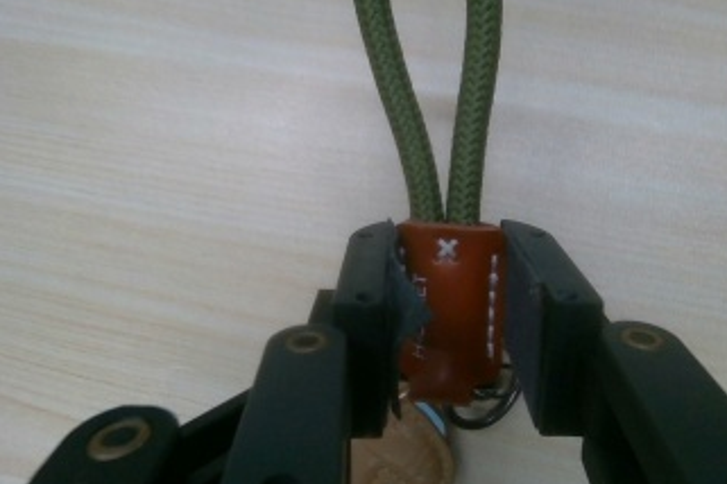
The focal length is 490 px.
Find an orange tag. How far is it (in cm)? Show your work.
Location: (451, 254)
Opposite edges: (451, 225), (451, 403)
Size in pixels = 403 - 225 = 178 px
True size ≈ 3.2 cm
Depth = focal length * true size / size in pixels = 490 * 3.2 / 178 = 8.8 cm
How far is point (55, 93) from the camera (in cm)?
17.3
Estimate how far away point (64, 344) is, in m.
0.163
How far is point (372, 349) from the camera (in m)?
0.070
